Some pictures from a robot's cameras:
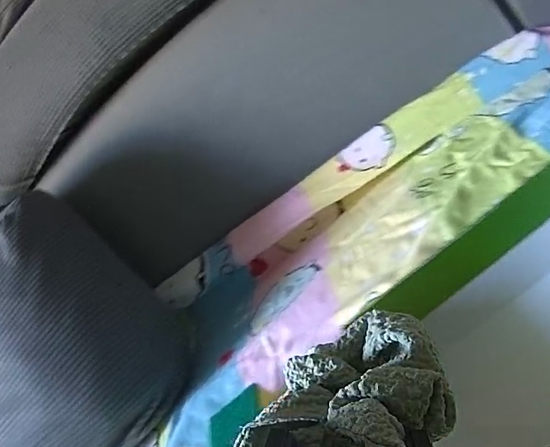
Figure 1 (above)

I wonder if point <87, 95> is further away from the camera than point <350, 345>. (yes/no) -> Yes.
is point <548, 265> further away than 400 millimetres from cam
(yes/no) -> No.
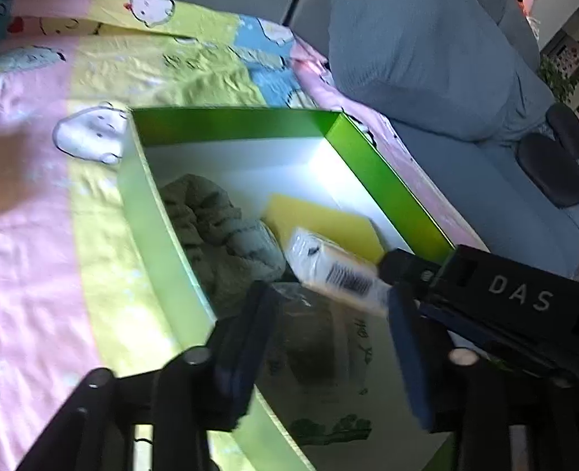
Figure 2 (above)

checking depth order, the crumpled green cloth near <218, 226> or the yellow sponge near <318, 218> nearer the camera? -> The crumpled green cloth is nearer the lens.
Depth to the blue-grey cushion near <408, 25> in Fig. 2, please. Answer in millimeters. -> I'd estimate 442 millimetres.
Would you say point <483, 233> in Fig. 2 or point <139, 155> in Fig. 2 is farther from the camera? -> Point <483, 233> in Fig. 2 is farther.
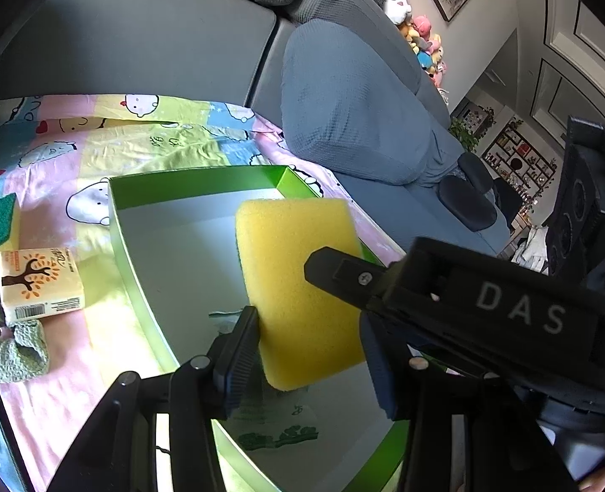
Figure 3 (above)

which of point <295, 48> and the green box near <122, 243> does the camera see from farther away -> Point <295, 48> is deeper.
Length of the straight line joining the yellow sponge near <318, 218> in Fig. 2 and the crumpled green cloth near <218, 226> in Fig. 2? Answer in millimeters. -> I get 84 millimetres.
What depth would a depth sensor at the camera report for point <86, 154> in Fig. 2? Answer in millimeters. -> Looks like 237 millimetres.
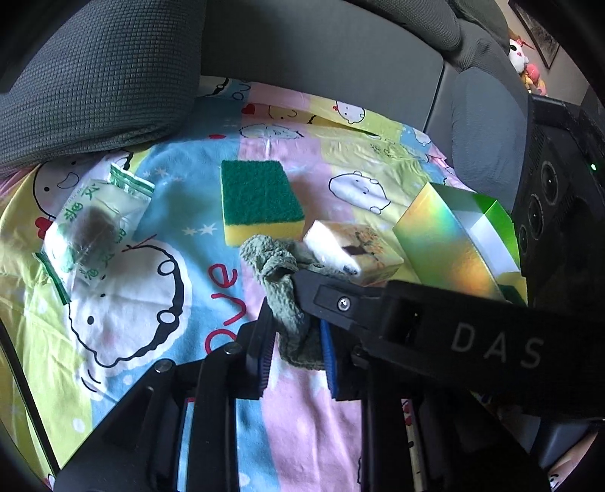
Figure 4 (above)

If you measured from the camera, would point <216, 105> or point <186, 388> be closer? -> Should be point <186, 388>.
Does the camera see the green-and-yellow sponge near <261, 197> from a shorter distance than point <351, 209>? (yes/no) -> Yes.
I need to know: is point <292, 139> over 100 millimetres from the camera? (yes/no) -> Yes.
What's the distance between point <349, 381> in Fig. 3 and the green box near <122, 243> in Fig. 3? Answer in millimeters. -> It's about 205 millimetres.
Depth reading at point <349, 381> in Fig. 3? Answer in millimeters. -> Roughly 203 millimetres from the viewpoint.
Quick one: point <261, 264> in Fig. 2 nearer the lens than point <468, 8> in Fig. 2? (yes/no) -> Yes.
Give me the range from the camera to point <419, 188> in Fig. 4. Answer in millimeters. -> 346 millimetres or so.
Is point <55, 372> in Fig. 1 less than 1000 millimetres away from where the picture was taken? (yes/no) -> Yes.
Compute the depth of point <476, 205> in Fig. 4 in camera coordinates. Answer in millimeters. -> Its depth is about 254 millimetres.
